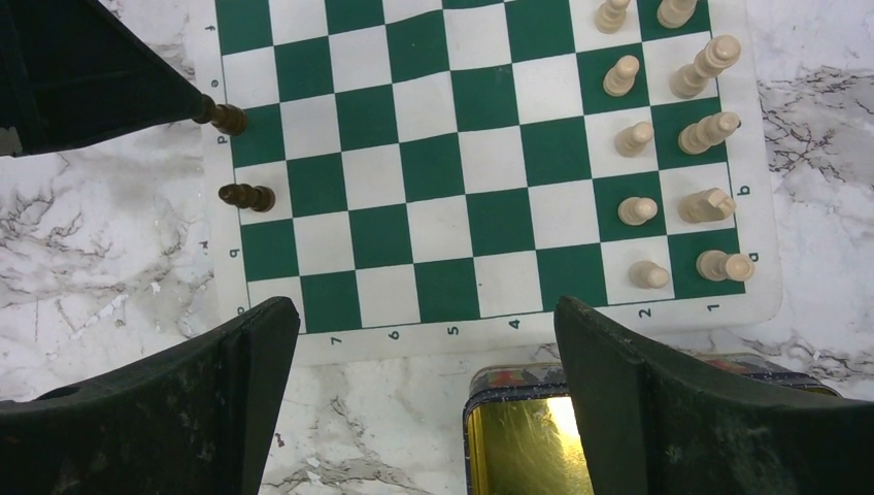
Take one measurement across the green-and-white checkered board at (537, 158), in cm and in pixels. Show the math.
Physical span ≈ 33.6 cm
Opposite edges: (208, 185), (763, 141)
Span in the image = √((763 − 208)² + (185 − 141)²) = 557 px
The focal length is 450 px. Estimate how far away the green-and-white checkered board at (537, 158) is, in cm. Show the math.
Depth = focal length × physical span ÷ span in the image = 450 × 33.6 ÷ 557 = 27.1 cm
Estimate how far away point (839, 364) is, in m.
0.24
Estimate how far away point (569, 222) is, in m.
0.26
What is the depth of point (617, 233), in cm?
25.7
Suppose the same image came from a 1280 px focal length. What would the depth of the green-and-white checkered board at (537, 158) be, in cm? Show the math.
Depth = focal length × physical span ÷ span in the image = 1280 × 33.6 ÷ 557 = 77.2 cm
